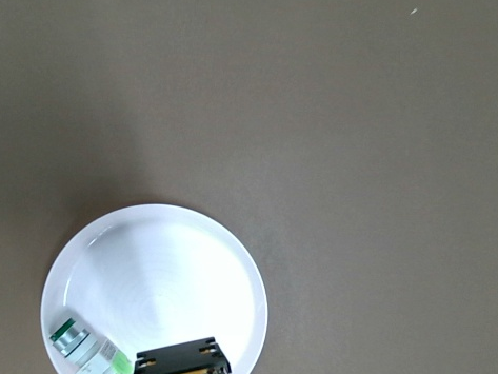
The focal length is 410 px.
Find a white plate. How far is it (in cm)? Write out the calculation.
Position in the image: (153, 274)
Edge pixels: (41, 322), (261, 281)
Size in the image = √((261 − 41)² + (322 − 281)²) = 224 px
True size ≈ 18.2 cm
Depth = focal length × true size ÷ size in the image = 410 × 18.2 ÷ 224 = 33.3 cm
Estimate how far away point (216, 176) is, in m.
0.345
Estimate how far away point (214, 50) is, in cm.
33.4
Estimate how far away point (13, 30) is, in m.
0.320
